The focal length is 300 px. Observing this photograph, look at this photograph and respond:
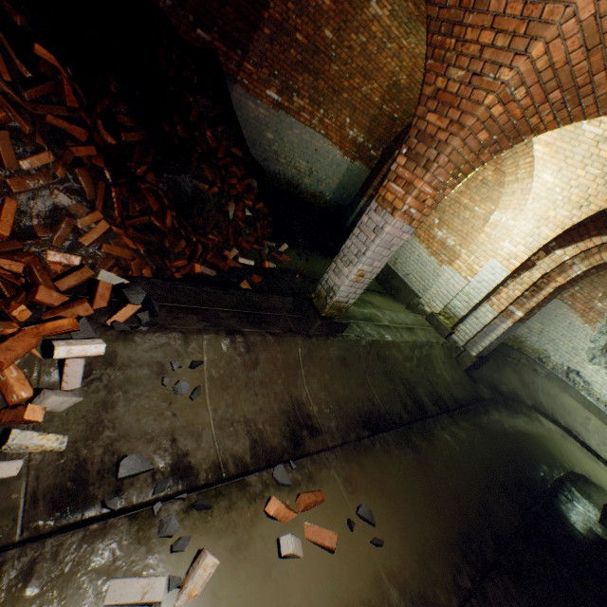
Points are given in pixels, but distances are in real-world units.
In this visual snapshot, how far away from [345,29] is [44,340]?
707 cm

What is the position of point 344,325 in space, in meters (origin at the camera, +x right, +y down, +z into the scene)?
(0.60, 0.33, 4.43)

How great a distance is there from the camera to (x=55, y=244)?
2.71 metres

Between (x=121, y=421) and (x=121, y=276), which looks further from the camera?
(x=121, y=276)

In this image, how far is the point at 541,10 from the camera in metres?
2.12

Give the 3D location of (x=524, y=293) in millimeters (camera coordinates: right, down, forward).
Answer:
(4376, -198, 6023)

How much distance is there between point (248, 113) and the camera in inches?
260

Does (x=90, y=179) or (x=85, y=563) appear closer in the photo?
(x=85, y=563)

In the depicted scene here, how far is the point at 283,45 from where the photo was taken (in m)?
5.91

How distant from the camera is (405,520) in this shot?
3266 millimetres

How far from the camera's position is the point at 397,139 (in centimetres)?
840

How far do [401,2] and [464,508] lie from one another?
7747mm

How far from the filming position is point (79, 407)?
2.26 meters

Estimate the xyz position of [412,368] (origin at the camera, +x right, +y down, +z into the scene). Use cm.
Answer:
(195, 116, 544)

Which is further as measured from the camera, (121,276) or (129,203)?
(129,203)

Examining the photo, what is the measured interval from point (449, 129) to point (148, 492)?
4.00 metres

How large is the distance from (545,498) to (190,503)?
5.48 m

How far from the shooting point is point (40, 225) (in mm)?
2613

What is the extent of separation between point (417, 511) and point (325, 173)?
786 centimetres

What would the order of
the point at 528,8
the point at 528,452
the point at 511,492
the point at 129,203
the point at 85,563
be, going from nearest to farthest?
the point at 85,563, the point at 528,8, the point at 129,203, the point at 511,492, the point at 528,452

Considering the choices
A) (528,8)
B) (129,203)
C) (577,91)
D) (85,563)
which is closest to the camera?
(85,563)

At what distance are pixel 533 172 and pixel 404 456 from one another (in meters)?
5.45

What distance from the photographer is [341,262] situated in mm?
3980
